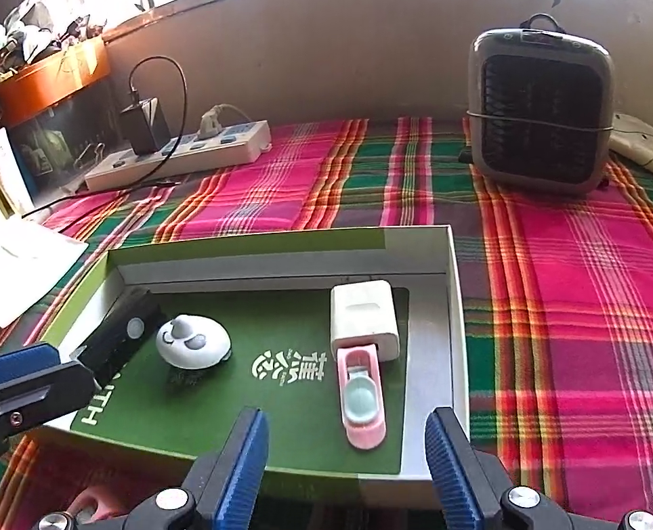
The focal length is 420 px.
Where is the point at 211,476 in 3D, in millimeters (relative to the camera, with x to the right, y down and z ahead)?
(-26, 46, 82)

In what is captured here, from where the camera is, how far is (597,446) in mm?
143

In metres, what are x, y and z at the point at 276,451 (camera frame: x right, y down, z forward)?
(-0.023, 0.083, 0.174)

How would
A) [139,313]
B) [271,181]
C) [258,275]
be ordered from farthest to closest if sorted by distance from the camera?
[271,181]
[258,275]
[139,313]

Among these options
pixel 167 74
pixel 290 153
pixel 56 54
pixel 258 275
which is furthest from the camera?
pixel 167 74

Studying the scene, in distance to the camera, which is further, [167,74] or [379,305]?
[167,74]

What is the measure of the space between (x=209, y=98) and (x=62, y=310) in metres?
0.47

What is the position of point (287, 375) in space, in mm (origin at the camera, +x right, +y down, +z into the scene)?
(-20, 56, 207)

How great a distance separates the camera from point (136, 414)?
20.0cm

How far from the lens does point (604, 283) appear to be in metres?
0.22

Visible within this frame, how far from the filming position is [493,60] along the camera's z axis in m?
0.27

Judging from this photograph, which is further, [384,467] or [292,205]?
[292,205]

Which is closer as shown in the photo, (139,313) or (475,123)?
(139,313)

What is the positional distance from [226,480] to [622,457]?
16.7cm

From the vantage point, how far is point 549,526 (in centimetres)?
5.9

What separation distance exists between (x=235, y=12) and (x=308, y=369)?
21.10 inches

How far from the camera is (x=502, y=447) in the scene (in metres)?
0.15

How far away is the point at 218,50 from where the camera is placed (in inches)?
21.90

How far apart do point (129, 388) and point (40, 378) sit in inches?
3.88

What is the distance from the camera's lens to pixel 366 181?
363 millimetres

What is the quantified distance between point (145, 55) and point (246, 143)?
349mm

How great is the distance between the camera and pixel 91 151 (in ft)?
2.08

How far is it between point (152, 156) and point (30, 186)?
311 millimetres
